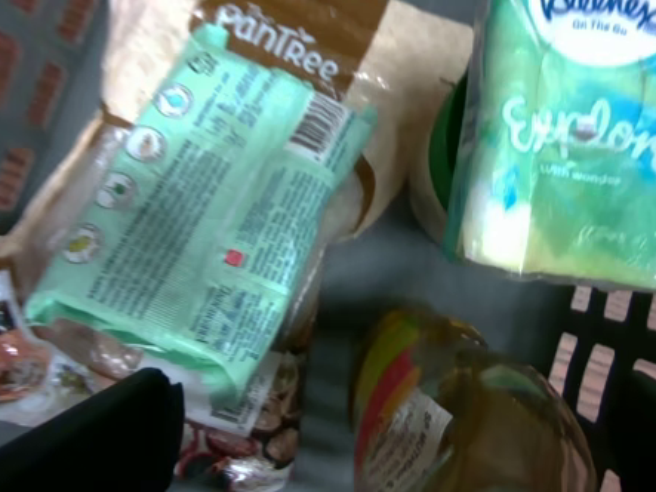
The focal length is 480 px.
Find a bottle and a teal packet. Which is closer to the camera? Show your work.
Bottle: at (464, 423), depth ≈ 9.4 cm
Teal packet: at (172, 271), depth ≈ 15.5 cm
Comparison: 9.4 < 15.5
Answer: bottle
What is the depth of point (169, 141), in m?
0.17
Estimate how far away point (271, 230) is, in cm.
16.9
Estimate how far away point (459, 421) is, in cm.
9.5
